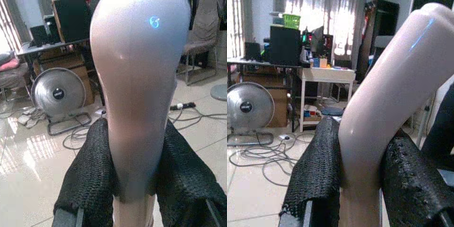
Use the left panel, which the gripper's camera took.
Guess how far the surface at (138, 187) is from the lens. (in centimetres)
6.9 centimetres.

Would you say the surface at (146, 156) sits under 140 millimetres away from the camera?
Yes.

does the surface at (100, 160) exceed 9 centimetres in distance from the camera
No.

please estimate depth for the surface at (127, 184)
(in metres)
0.068 metres.

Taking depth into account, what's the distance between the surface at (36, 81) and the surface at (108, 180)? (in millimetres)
1545 millimetres.

